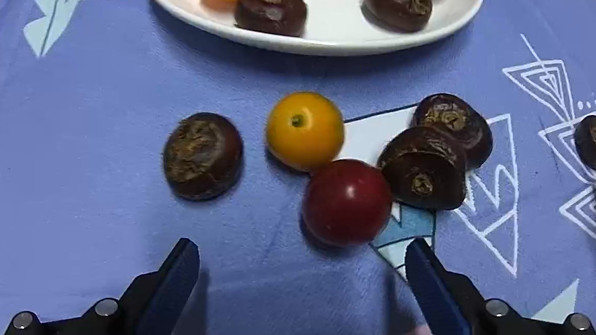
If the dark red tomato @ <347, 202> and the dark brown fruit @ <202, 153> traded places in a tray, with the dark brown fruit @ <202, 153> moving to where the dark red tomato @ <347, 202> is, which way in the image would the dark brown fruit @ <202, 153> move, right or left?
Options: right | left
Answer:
right
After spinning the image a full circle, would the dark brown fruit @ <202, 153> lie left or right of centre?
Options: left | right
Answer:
left
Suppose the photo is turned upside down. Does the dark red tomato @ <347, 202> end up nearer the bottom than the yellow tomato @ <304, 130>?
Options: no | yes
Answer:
no
